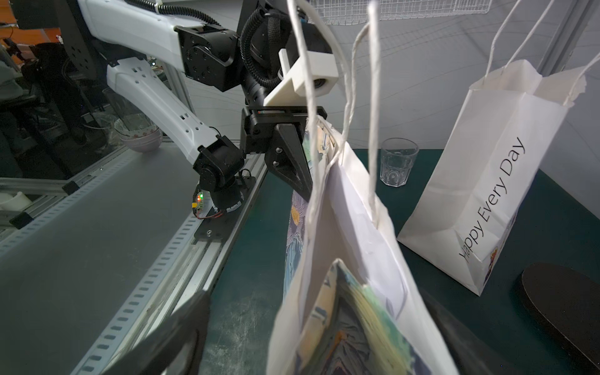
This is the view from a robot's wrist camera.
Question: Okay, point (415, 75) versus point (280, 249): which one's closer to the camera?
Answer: Point (280, 249).

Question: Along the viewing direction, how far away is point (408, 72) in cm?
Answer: 56.6 cm.

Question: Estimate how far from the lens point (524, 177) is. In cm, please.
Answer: 24.6 cm.

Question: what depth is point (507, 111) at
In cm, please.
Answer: 24.3 cm.

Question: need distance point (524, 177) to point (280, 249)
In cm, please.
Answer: 36.7 cm.

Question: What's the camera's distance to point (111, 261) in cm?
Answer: 39.9 cm.

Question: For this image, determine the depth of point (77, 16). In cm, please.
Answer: 29.6 cm.

